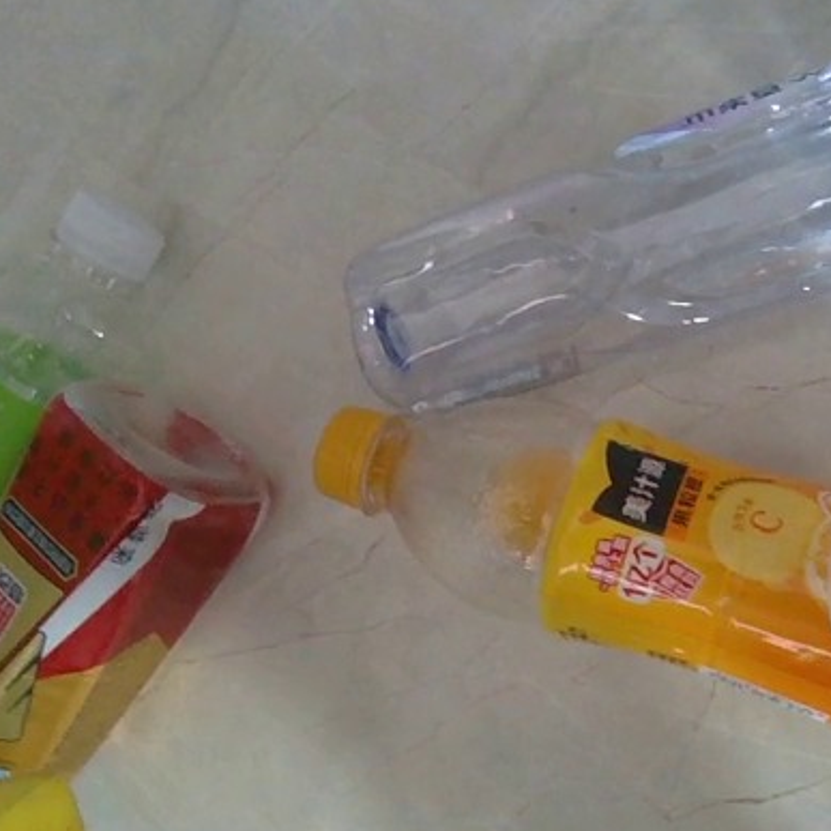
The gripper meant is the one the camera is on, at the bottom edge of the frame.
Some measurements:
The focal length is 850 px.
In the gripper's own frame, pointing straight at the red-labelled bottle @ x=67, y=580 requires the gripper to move down.
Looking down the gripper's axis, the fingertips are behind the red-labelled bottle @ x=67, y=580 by 0.149 m.
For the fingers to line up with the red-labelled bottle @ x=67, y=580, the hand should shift 0.129 m left.
